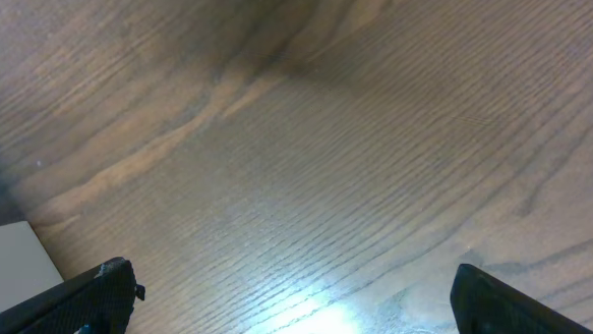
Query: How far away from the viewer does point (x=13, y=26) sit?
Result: 25.5 centimeters
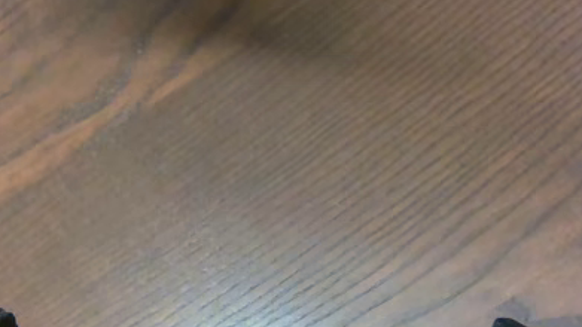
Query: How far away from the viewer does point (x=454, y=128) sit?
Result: 24.7 centimeters
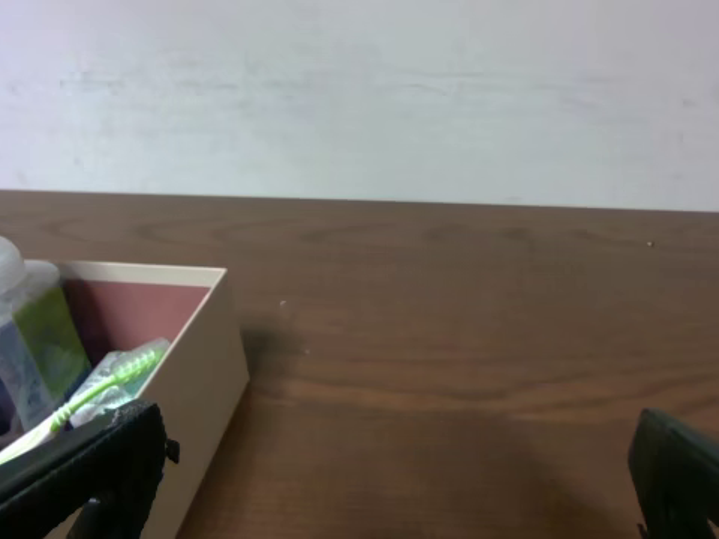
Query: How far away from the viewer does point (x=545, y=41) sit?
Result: 48.0 centimeters
